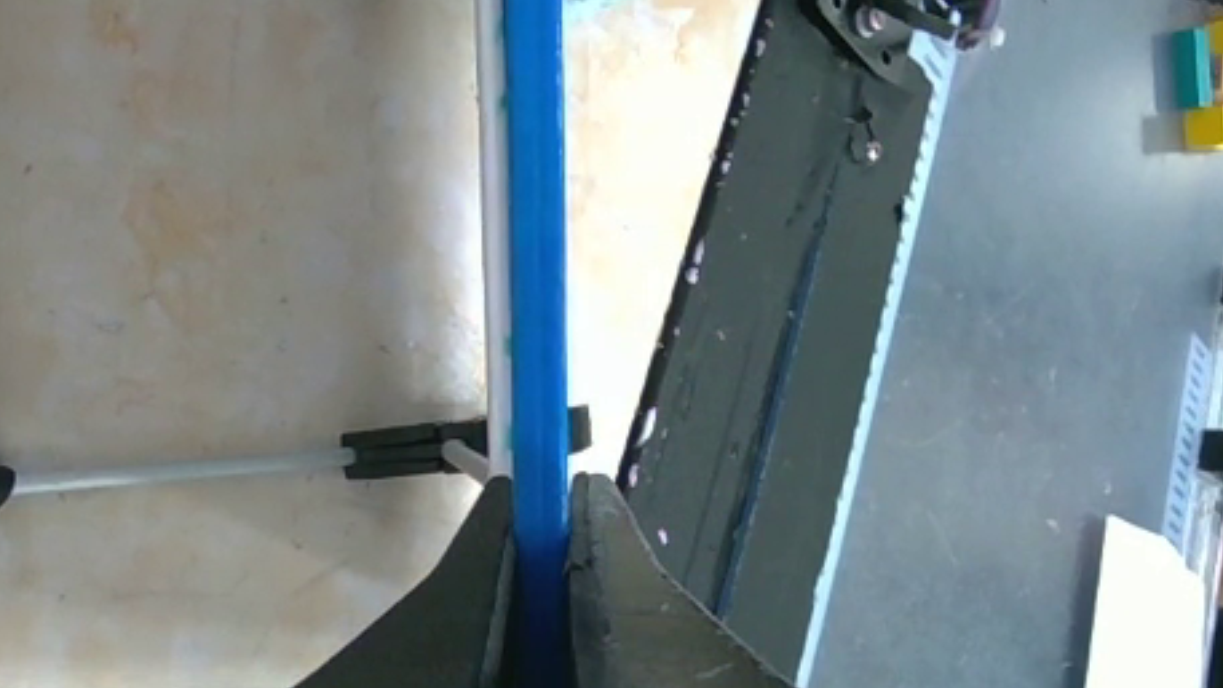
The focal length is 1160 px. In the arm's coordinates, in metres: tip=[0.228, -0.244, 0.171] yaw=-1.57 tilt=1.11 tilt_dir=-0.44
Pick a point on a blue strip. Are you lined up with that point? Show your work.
Blue strip: at (533, 113)
Where the gripper would land if lowered straight down: (97, 471)
Error right in the picture ≈ -0.025 m (as if seen from straight overhead; perspective puts the point's pixel right of the landing spot)
Error up in the picture ≈ 0.041 m
Picture right, in the arm's axes = (cos(yaw), sin(yaw)) = (cos(-1.57), sin(-1.57)) = (0.001, -1.000)
Picture up, in the arm's axes = (-sin(yaw), cos(yaw)) = (1.000, 0.001)
Move = error right × picture right + error up × picture up = -0.025 × (0.001, -1.000) + 0.041 × (1.000, 0.001) = (0.041, 0.025) m
Goal = tip + move = (0.228, -0.244) + (0.041, 0.025) = (0.269, -0.219) m
Length of the move = √(0.041² + 0.025²) = 0.048 m
Lined up (within 0.02 m)? 0.048 ≥ 0.02, so no
